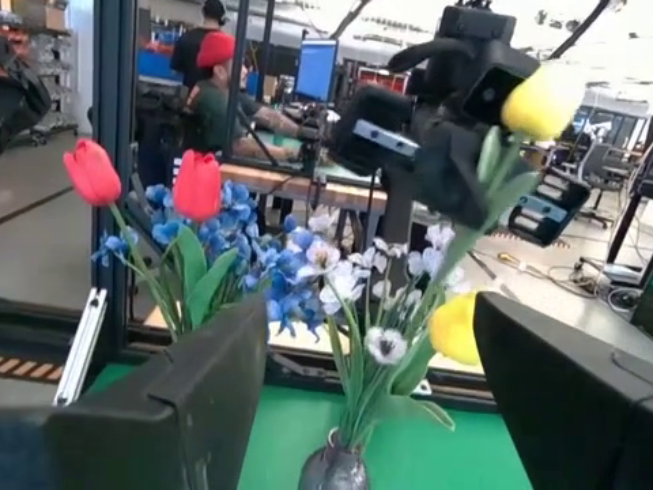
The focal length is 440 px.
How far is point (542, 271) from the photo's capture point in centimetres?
384.5

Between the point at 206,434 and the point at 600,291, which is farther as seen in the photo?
the point at 600,291

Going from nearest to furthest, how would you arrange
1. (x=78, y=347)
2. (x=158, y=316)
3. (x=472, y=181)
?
(x=472, y=181), (x=78, y=347), (x=158, y=316)

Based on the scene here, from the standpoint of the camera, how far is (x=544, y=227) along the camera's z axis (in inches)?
13.30

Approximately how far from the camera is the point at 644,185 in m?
3.458

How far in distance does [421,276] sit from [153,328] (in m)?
0.472

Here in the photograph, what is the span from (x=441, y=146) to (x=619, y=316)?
369.6 centimetres

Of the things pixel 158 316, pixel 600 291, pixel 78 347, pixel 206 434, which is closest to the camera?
pixel 206 434

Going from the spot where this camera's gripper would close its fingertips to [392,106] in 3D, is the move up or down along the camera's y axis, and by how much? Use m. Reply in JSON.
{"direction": "up", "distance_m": 0.111}

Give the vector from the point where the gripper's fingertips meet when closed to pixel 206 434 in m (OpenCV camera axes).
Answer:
(-0.028, 0.012, -0.041)

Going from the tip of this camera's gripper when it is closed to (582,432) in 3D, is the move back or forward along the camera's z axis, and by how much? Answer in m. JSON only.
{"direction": "back", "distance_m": 0.041}

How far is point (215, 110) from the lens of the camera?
2.015 metres

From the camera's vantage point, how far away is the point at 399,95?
0.299 m

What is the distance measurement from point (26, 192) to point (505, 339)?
166.99 inches

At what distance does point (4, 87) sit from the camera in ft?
1.837

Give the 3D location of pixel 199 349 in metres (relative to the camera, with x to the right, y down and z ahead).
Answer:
(-0.022, 0.018, 0.075)

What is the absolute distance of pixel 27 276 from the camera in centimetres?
232.0

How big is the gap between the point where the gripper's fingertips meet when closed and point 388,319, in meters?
0.207

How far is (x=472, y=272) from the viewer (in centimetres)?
354.8

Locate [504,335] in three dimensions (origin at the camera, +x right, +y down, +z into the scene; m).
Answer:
(0.036, 0.018, 0.090)

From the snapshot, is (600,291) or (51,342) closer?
(51,342)

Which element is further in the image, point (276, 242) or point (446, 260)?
point (276, 242)

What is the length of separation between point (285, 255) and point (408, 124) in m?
0.129

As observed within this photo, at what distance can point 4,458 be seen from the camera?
0.035m

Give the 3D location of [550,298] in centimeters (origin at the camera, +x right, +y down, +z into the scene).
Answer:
(171.2, 41.0, 337.1)

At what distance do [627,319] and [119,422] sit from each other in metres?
3.948

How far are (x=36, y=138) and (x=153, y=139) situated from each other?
4.101 m
